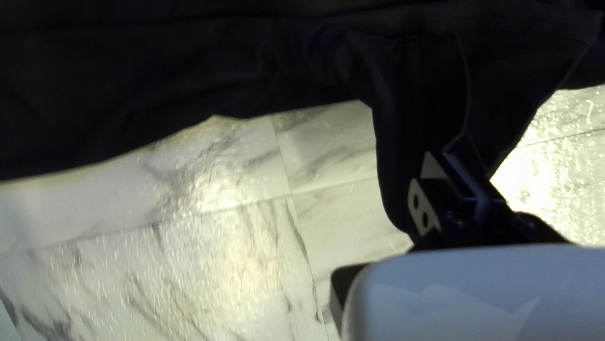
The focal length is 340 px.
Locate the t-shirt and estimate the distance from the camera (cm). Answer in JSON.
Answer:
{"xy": [429, 82], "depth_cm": 22.0}

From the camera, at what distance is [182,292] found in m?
0.326

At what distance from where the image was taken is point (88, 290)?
329 mm

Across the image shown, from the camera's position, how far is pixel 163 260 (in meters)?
0.318

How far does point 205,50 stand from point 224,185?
110mm

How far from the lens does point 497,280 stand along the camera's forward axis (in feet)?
0.230

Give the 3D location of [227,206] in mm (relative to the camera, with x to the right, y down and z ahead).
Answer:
(-68, 25, 302)

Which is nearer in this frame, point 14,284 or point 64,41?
point 64,41

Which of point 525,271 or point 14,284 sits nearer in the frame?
point 525,271

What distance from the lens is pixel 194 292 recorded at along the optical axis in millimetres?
326

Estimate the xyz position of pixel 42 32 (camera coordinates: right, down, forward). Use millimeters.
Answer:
(-196, -110, 254)

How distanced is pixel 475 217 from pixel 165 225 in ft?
0.878

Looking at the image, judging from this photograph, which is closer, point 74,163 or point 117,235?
point 74,163

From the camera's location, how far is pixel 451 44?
8.91 inches

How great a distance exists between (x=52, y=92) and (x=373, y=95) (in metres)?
0.250

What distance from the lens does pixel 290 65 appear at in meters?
0.255

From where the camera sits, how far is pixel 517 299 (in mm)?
66

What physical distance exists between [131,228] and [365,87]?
0.239 meters
